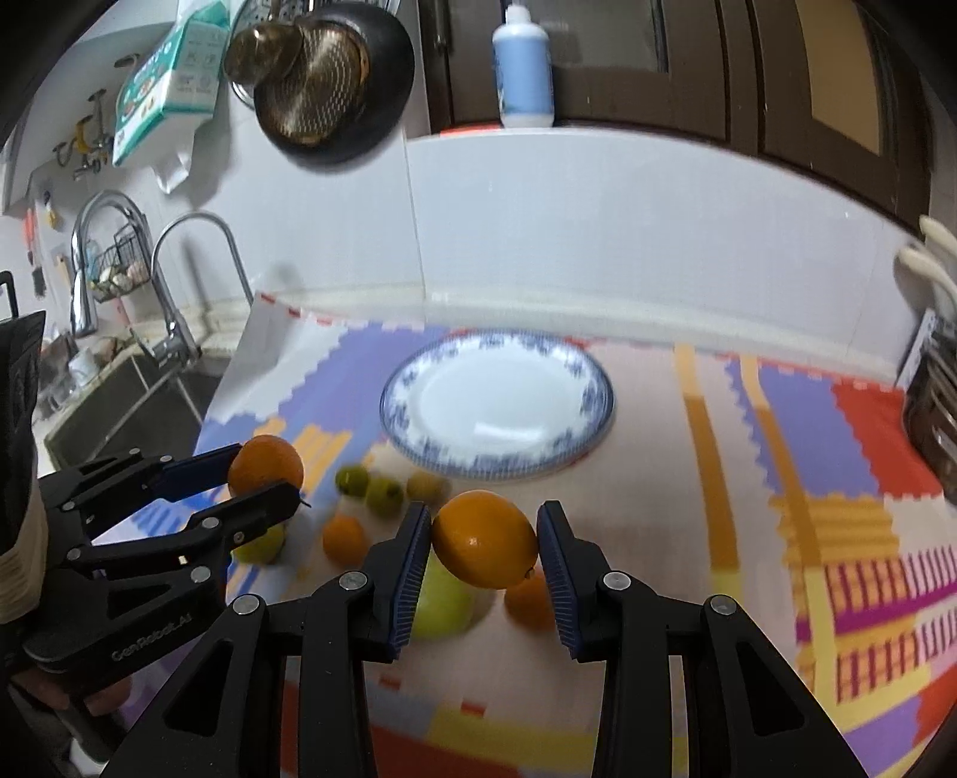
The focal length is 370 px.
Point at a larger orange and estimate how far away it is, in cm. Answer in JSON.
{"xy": [483, 538], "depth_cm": 10.5}
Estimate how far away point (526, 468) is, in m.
0.268
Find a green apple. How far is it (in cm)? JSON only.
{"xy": [447, 601], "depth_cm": 17.2}
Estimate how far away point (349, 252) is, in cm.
43.4
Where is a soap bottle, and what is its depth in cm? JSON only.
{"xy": [520, 96], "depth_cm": 27.0}
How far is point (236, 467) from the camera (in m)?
0.139
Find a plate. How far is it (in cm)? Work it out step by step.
Position in the image: (483, 403)
Edge pixels: (380, 405), (613, 405)
Size in pixels = 613 − 380 = 233 px
Physical size ≈ 21.4 cm
Distance = focal length × physical size ÷ size in pixels = 370 × 21.4 ÷ 233 = 34.0 cm
